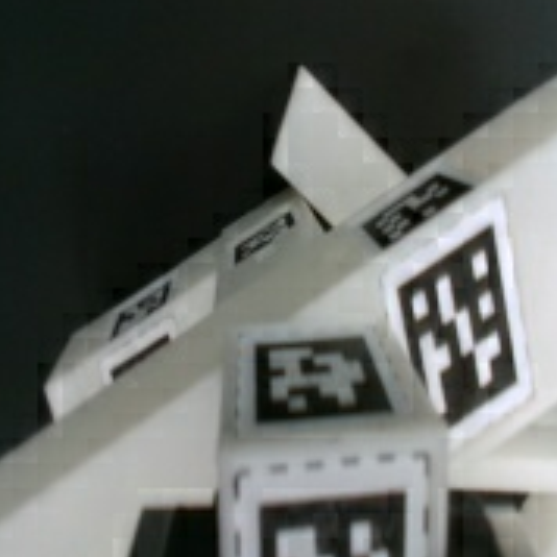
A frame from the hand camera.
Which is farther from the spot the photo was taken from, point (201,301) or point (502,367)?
Seen from the camera, of point (201,301) and point (502,367) the further one is point (201,301).

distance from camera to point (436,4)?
The distance from the camera to point (436,4) is 18.2 centimeters.

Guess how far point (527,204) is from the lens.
Looking through the camera, point (527,204) is about 11.2 centimeters away.

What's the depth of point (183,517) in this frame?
Relative to the camera, point (183,517) sits at a depth of 7.9 centimeters.

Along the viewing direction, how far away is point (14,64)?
Point (14,64) appears at a camera distance of 18.7 centimeters.

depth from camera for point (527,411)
Point (527,411) appears at a camera distance of 11.7 centimeters.

